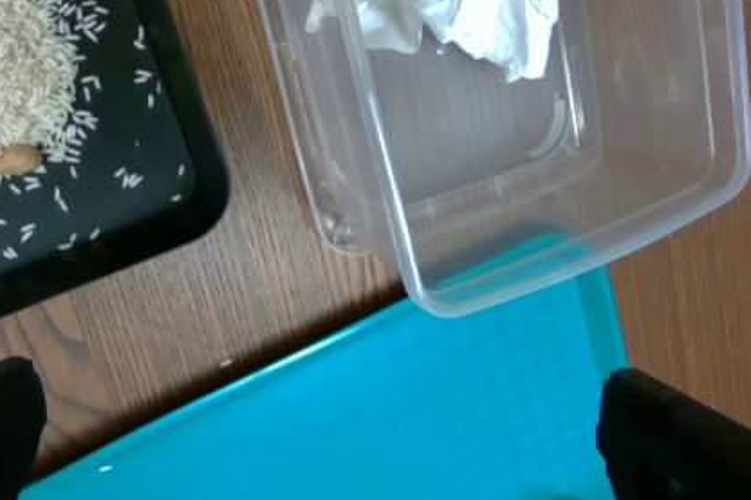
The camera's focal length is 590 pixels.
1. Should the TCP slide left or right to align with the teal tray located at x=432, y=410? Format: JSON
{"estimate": "right"}
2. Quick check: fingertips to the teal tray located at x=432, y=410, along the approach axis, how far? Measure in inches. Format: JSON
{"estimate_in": 7.4}
